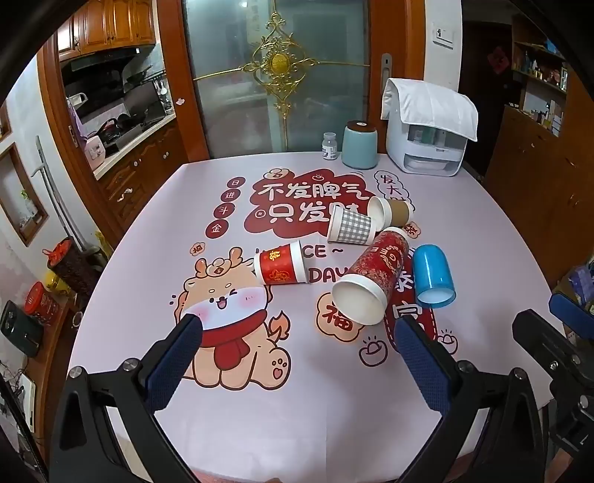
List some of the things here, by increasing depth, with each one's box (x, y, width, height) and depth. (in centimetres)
1. blue plastic cup: [413, 244, 43, 64], 30.6 cm
2. red paper cup: [254, 240, 53, 45], 35.3 cm
3. red paper cup: [332, 227, 77, 98], 35.4 cm
4. checkered paper cup: [327, 205, 49, 40], 40.9 cm
5. checkered paper cup: [367, 197, 46, 34], 42.3 cm
6. white cloth: [381, 78, 97, 64], 45.6 cm
7. white storage box: [381, 78, 97, 98], 48.4 cm
8. small white bottle: [435, 130, 12, 18], 53.9 cm
9. small white bottle: [412, 127, 11, 16], 54.6 cm
10. teal canister: [342, 120, 37, 49], 61.5 cm
11. small white bottle: [322, 132, 16, 28], 67.5 cm

